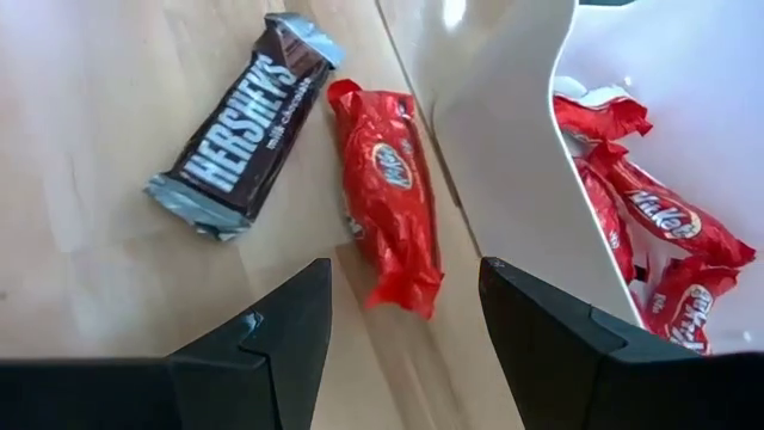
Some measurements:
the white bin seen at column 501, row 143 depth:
0.13 m
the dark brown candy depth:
0.12 m
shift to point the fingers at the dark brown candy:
left 0.05 m, up 0.04 m
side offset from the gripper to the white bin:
right 0.03 m
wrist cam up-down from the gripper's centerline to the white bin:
up 0.03 m
